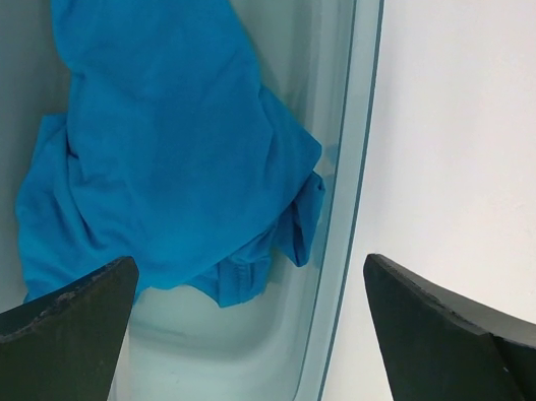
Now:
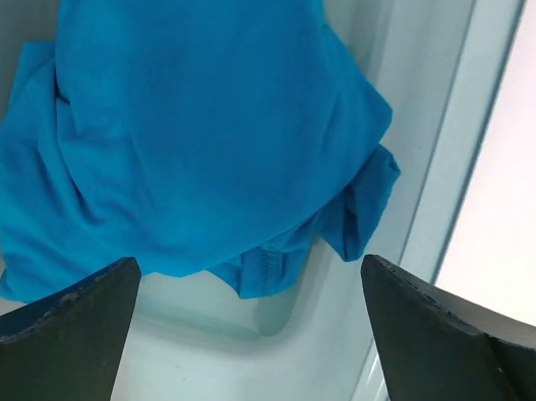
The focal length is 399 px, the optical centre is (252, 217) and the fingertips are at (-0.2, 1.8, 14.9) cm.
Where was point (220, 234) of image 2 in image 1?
[197, 249]
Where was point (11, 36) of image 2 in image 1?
[33, 111]
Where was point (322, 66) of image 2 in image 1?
[260, 119]
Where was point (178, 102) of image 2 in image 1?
[159, 150]
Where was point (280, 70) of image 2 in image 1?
[231, 122]
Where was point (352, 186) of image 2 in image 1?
[296, 204]
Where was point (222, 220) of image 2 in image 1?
[197, 238]
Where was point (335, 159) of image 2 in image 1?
[275, 184]
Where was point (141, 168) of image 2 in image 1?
[133, 201]
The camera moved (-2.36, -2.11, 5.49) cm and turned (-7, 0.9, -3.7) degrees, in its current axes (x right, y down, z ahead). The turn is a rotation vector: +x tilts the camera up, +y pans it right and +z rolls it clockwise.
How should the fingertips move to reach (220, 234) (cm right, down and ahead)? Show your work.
Same point in image 1: (197, 249)
Lens distortion: small
Corrected for the turn = (197, 249) rotated by (7, -0.9, 3.7) degrees = (190, 196)
Disparity in y = 196 - 234 = -38 px
Pixels from centre = 196 - 217 = -21 px
Depth = (focal length · move down - pixels from centre · move ahead) / disparity = (399 · (-2.11) - (-21) · 5.49) / (-38) = (-841.89 - (-115.29)) / (-38) = -726.6 / (-38) = 19.1 cm
Right of the camera = (x - centre x) · depth / focal length = (220 - 252) · 19.1 / 399 = -1.5 cm
Down from the camera = (y - centre y) · depth / focal length = (234 - 217) · 19.1 / 399 = 0.8 cm
Offset = (right, down, depth) - fingertips = (-1.5, 0.8, 19.1) - (-0.2, 1.8, 14.9) = (-1.3, -1.0, 4.2) cm
Between the fingers? no
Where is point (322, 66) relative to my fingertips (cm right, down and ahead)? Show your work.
Same point in image 1: (260, 119)
Lens distortion: small
Corrected for the turn = (260, 119) rotated by (7, -0.9, 3.7) degrees = (262, 66)
Disparity in x = 262 - 322 = -60 px
Pixels from centre = 262 - 252 = 10 px
Depth = (focal length · move right - pixels from centre · move ahead) / disparity = (399 · (-2.36) - 10 · 5.49) / (-60) = (-941.64 - 54.9) / (-60) = -996.54 / (-60) = 16.6 cm
Right of the camera = (x - centre x) · depth / focal length = (322 - 252) · 16.6 / 399 = 2.9 cm
Down from the camera = (y - centre y) · depth / focal length = (66 - 217) · 16.6 / 399 = -6.3 cm
Offset = (right, down, depth) - fingertips = (2.9, -6.3, 16.6) - (-0.2, 1.8, 14.9) = (3.1, -8.1, 1.7) cm
Between the fingers? no
